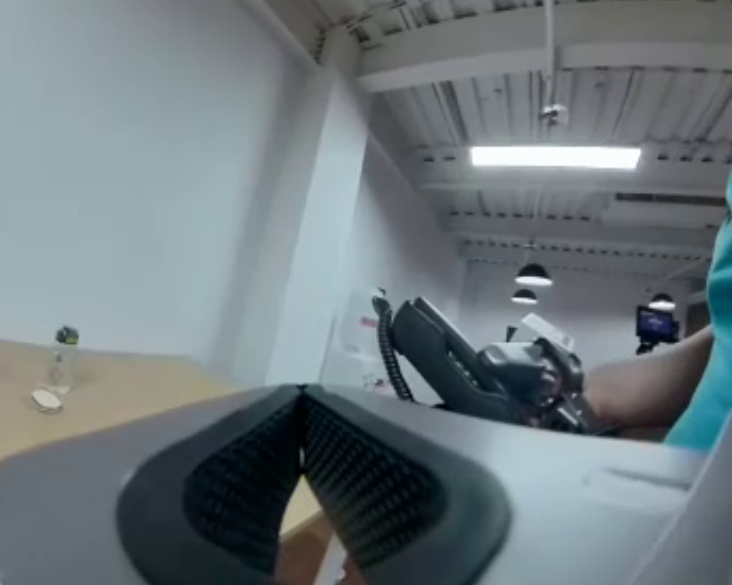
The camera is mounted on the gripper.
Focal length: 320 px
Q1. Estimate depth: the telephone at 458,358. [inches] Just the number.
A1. 12.1

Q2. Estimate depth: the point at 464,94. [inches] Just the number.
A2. 84.1

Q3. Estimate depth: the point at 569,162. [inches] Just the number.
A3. 71.9

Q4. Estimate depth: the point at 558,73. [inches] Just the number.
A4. 68.4

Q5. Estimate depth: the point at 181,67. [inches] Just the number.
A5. 36.3

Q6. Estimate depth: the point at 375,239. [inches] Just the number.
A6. 109.5

